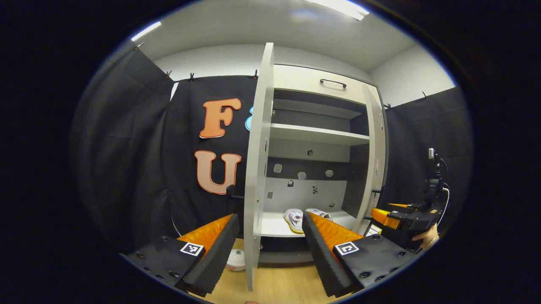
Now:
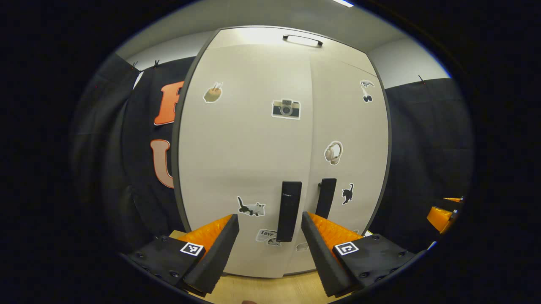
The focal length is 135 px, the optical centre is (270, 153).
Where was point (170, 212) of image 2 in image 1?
[206, 216]
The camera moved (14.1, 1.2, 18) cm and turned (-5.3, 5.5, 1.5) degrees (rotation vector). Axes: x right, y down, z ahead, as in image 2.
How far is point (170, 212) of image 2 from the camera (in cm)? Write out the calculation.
In image 1: (206, 216)
Lens distortion: too large to triangulate
Depth ≈ 66.0 cm
